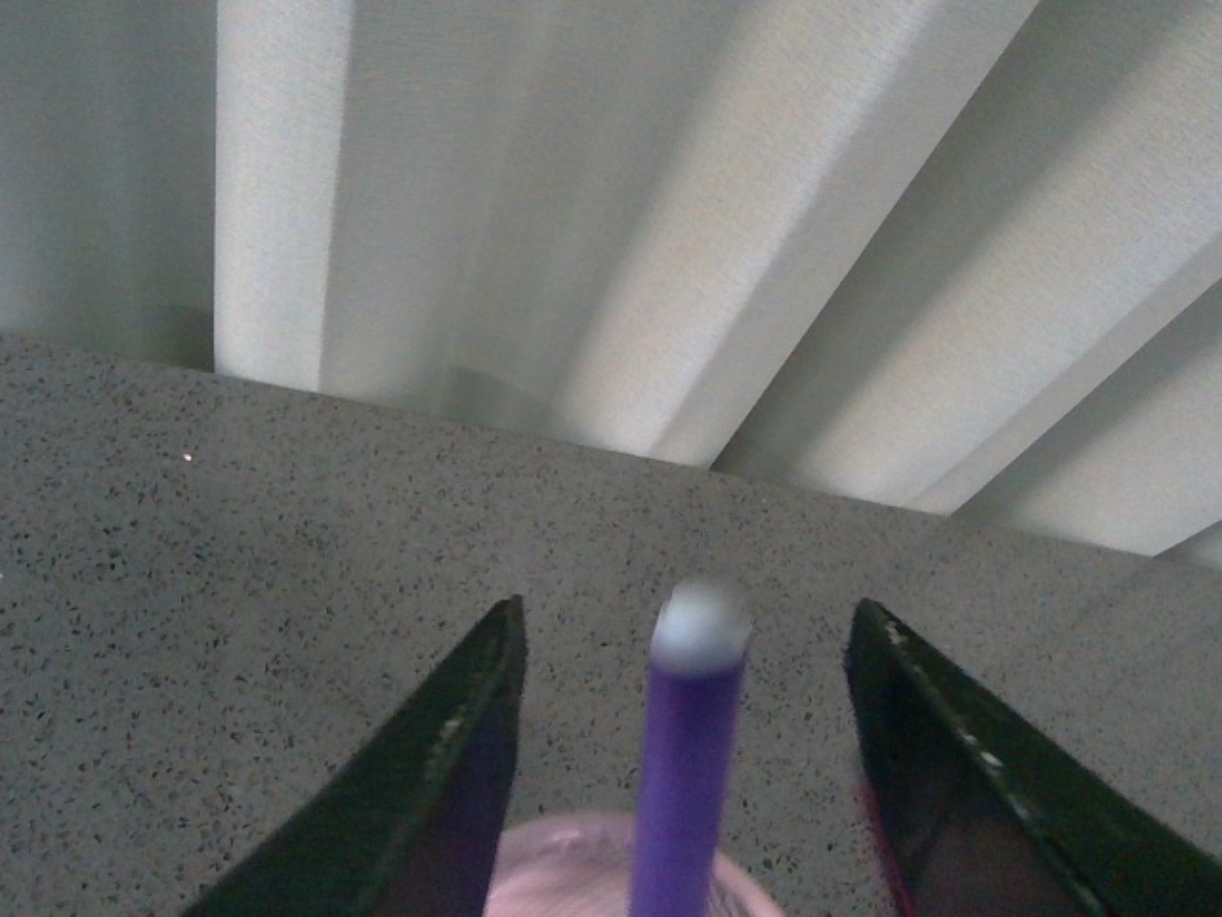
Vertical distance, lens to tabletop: 23.7 centimeters
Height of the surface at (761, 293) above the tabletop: 10.7 centimeters
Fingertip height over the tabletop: 15.9 centimeters
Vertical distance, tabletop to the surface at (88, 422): 0.0 centimeters
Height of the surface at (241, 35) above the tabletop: 13.7 centimeters
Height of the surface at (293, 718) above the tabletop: 0.0 centimeters
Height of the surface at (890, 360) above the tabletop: 7.4 centimeters
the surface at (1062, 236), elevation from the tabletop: 16.3 centimeters
